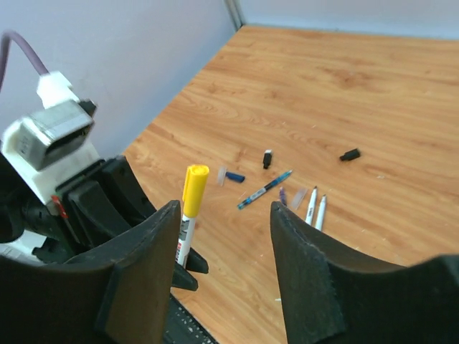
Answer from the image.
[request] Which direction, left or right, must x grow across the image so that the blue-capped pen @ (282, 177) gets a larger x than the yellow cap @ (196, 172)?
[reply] Right
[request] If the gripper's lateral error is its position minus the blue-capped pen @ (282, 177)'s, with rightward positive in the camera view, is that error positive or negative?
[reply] Negative
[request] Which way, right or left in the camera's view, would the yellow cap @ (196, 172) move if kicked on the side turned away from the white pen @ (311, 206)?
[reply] Right
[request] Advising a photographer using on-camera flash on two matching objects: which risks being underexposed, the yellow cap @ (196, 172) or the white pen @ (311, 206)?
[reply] The white pen
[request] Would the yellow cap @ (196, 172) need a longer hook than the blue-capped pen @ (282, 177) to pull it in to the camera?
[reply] No
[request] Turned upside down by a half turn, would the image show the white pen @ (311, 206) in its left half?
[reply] Yes
